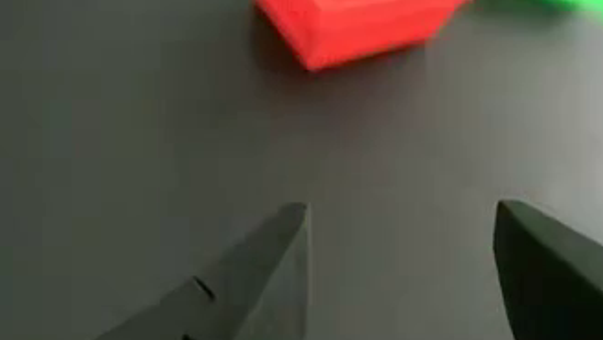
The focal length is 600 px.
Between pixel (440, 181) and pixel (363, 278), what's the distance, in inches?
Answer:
3.8 in
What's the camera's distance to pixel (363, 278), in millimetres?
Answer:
346 mm
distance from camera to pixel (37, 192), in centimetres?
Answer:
34.1 cm
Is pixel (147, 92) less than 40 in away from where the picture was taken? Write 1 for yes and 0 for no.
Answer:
1
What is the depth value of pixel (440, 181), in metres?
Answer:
0.401 m
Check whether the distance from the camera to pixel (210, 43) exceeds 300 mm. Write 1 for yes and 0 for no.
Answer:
1
